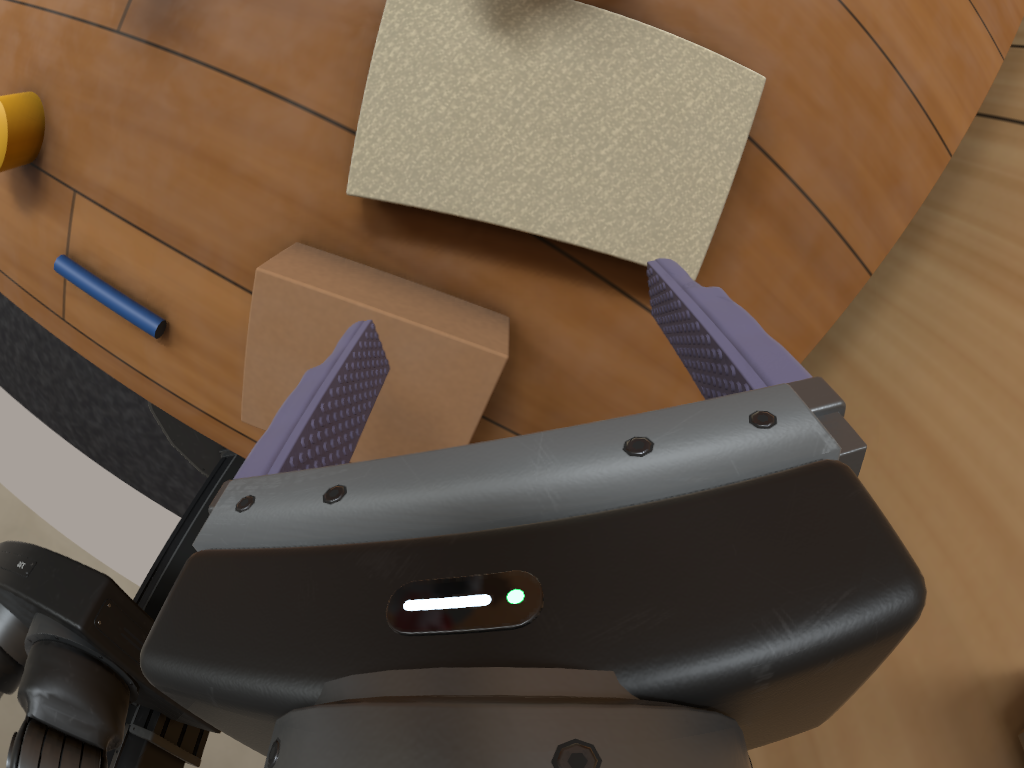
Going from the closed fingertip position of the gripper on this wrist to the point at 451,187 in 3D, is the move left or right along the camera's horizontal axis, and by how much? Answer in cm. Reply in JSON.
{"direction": "left", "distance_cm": 3.4}

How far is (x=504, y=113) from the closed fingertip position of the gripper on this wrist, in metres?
0.13

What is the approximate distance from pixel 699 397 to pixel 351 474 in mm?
328

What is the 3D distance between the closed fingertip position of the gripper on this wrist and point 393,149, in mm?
134

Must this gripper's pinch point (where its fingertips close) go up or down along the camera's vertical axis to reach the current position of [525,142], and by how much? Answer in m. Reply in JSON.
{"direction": "up", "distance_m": 0.105}

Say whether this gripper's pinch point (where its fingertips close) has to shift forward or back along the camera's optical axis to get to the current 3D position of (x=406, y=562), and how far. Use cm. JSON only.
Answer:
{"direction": "back", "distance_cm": 12.6}

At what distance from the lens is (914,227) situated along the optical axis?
1.134 ft

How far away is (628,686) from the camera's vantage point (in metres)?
0.04

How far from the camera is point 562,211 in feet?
0.83

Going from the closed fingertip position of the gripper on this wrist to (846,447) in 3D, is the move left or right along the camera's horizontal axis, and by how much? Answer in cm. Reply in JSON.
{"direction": "right", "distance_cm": 6.1}

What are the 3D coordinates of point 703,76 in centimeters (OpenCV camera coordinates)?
(10.8, -17.3, 20.9)

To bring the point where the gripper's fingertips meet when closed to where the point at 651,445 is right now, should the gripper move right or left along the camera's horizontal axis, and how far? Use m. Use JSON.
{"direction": "right", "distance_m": 0.021}

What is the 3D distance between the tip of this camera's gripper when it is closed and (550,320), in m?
0.14

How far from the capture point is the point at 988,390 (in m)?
0.23

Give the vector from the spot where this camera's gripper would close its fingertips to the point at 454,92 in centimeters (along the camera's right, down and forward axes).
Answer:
(-3.1, -13.1, 3.5)

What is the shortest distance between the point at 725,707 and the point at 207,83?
0.38 m

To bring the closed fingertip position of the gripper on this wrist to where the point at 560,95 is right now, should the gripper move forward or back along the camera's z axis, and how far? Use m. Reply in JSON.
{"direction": "forward", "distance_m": 0.036}

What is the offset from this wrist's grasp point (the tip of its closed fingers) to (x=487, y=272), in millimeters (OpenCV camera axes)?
(-16, -47, 120)

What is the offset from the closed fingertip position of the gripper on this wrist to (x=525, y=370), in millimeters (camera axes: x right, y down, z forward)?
(10, 17, 159)

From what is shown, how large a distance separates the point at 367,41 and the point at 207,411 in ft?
1.09
